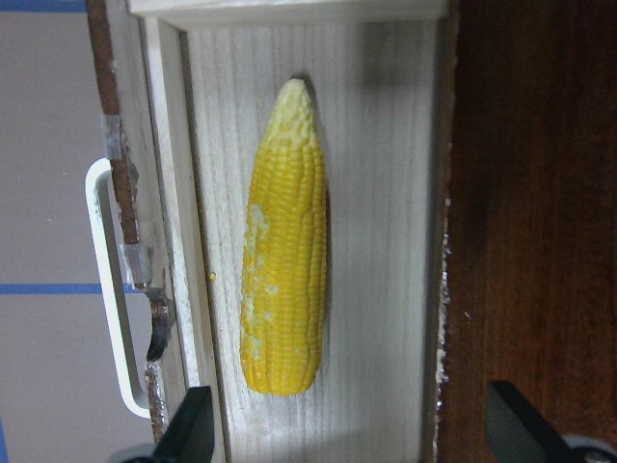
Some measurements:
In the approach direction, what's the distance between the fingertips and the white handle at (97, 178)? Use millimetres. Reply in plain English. Moving straight along its axis, the tool tip reaches the level of the white handle at (97, 178) after 100 millimetres.
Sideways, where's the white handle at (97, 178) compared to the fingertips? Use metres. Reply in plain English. Measured left/right from the fingertips, the white handle at (97, 178) sits 0.133 metres to the left.
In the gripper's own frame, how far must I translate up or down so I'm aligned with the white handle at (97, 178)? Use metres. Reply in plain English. For the arm to point straight at the white handle at (97, 178), its up/down shift in the gripper's own frame is 0.077 metres up.
